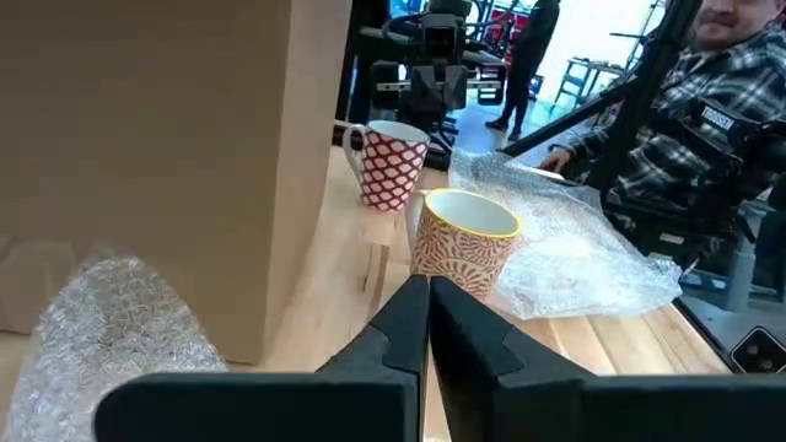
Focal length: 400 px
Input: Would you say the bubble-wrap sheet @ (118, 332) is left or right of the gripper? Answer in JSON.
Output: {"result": "left"}
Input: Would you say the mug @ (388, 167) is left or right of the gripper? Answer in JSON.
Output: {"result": "left"}
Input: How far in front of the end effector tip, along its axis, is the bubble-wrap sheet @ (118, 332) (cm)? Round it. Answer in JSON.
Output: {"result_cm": 8}
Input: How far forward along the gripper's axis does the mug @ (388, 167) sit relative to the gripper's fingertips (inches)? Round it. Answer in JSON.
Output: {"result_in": 15}
